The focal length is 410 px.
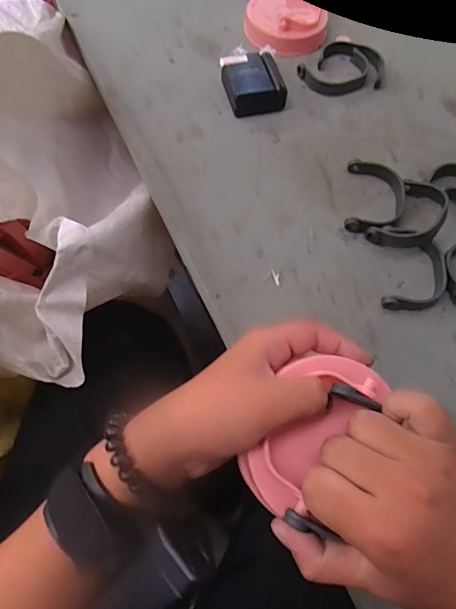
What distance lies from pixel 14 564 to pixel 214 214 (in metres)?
0.284

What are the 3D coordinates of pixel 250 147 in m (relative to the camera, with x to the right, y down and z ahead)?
(0.022, -0.155, 0.407)

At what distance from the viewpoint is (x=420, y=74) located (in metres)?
0.457

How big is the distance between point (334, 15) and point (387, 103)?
157mm

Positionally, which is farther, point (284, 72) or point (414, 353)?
point (284, 72)

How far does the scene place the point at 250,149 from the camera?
0.405 metres

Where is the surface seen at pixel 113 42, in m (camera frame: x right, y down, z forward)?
(-0.131, -0.298, 0.467)

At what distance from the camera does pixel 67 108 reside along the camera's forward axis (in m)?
0.444

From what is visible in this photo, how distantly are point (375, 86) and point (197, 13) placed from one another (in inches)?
9.15

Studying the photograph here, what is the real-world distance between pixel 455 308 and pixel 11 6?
610mm

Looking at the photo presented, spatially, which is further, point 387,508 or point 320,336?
point 320,336

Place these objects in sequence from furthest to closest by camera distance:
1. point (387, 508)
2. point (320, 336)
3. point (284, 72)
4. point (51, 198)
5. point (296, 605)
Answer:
point (284, 72) > point (51, 198) > point (296, 605) > point (320, 336) > point (387, 508)

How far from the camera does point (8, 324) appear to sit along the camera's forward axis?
1.412 feet

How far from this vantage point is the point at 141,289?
1.430 ft

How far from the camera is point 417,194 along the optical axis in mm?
388

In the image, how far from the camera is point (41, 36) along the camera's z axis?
41.8 cm

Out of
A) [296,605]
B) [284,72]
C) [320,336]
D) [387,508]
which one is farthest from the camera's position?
[284,72]

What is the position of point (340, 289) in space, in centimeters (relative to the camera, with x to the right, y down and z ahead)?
(9.3, -1.3, 34.1)

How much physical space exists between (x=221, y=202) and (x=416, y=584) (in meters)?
0.304

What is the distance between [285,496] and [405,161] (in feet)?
1.112

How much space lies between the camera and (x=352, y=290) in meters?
0.341

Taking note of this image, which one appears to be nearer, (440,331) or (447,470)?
(447,470)

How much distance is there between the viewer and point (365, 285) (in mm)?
344
